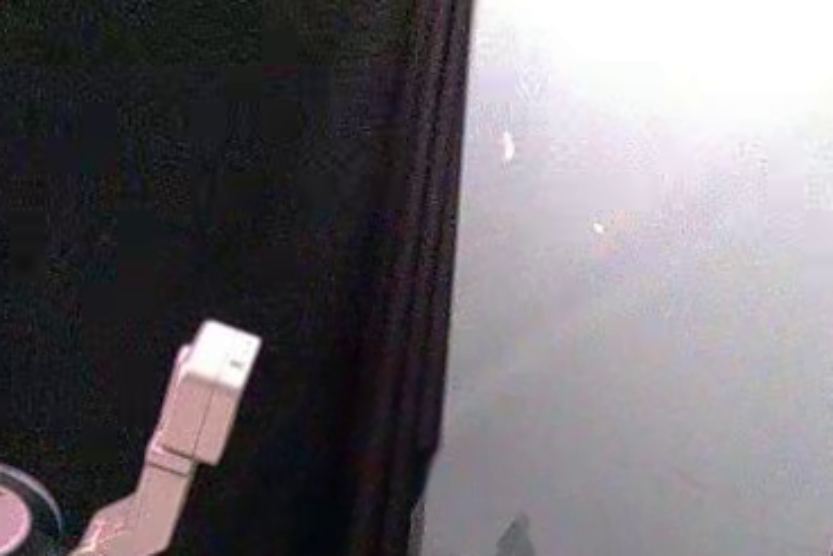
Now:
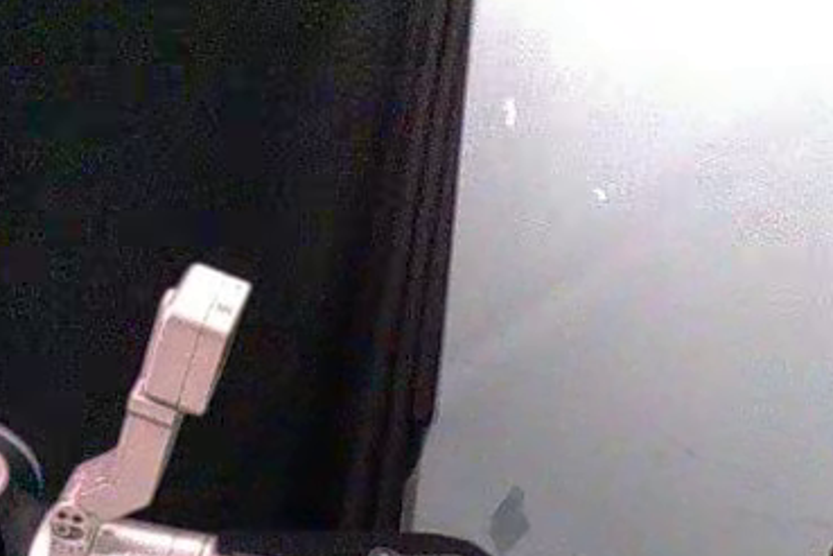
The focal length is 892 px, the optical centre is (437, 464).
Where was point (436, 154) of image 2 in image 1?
[437, 188]
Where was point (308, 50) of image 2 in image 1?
[310, 90]
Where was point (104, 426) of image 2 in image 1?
[116, 459]
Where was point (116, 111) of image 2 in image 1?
[124, 154]
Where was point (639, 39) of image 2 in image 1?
[632, 78]
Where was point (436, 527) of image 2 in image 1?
[443, 554]
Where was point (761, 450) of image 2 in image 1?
[758, 479]
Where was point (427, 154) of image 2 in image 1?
[428, 188]
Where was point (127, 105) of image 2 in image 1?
[135, 147]
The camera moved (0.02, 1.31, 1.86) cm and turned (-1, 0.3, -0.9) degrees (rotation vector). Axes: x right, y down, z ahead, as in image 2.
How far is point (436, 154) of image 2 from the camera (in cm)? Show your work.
In image 1: (437, 188)
Lens distortion: small
Corrected for the turn = (437, 188) rotated by (1, -0.3, 0.9) degrees = (437, 171)
Parallax in y = 171 - 154 = 17 px
Pixels from centre = 171 - 464 = -293 px
Depth = (focal length × move down - pixels from centre × move ahead) / parallax = (892 × 1.31 - (-293) × 1.86) / 17 = (1168.52 - (-544.98)) / 17 = 1713.5 / 17 = 100.8 cm
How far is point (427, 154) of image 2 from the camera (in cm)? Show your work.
In image 1: (428, 188)
Lens distortion: small
Corrected for the turn = (428, 188) rotated by (1, -0.3, 0.9) degrees = (428, 171)
Parallax in y = 171 - 154 = 17 px
Pixels from centre = 171 - 464 = -293 px
Depth = (focal length × move down - pixels from centre × move ahead) / parallax = (892 × 1.31 - (-293) × 1.86) / 17 = (1168.52 - (-544.98)) / 17 = 1713.5 / 17 = 100.8 cm
